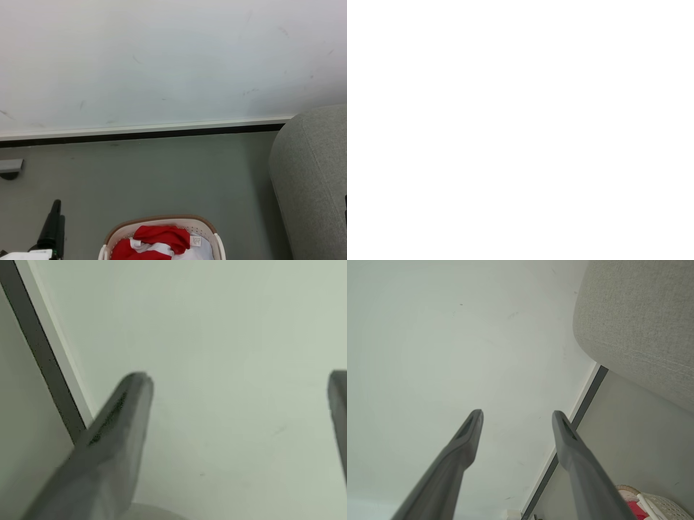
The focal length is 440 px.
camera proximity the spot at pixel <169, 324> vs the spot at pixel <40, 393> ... The spot at pixel <169, 324>
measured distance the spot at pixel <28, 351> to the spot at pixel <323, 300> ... 52.3 cm
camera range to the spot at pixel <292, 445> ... 84.0 cm
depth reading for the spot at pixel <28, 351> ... 82.1 cm
